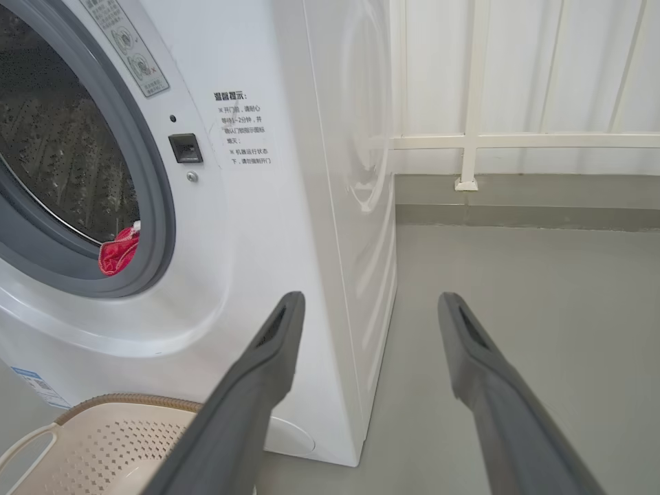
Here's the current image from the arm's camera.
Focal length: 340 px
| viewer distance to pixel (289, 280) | 29.5 cm. |
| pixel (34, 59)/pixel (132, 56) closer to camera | Pixel (132, 56). |
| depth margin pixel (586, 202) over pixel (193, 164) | 68.2 cm. |
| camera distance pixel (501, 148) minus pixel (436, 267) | 25.4 cm. |
